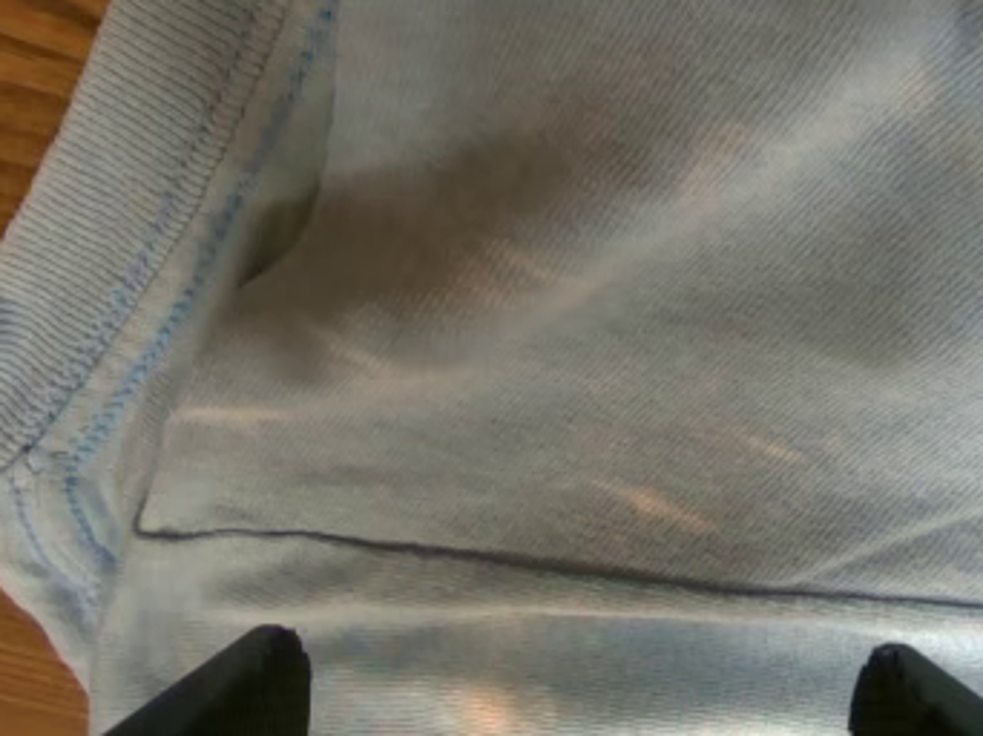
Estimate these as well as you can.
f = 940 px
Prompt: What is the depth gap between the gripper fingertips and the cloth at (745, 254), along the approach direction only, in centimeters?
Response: 3.6 centimeters

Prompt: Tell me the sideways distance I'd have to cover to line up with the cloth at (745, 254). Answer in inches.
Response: right: 0.8 inches

